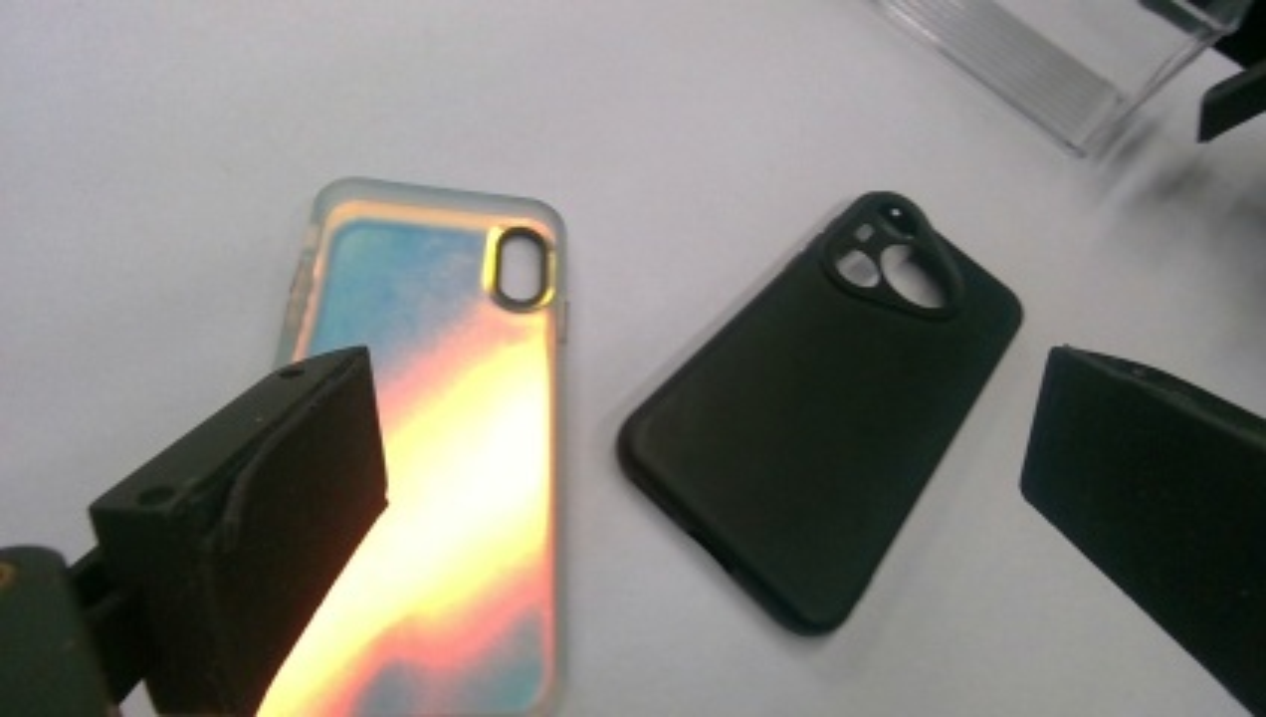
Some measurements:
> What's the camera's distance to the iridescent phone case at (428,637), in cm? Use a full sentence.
The depth of the iridescent phone case at (428,637) is 14.7 centimetres.
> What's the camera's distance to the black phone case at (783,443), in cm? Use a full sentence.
The depth of the black phone case at (783,443) is 18.6 centimetres.
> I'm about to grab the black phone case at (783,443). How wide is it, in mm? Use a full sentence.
The true width of the black phone case at (783,443) is 75 millimetres.
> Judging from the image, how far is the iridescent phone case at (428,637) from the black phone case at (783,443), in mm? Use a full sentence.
In the real scene, the iridescent phone case at (428,637) and the black phone case at (783,443) are separated by 106 millimetres, point to point.
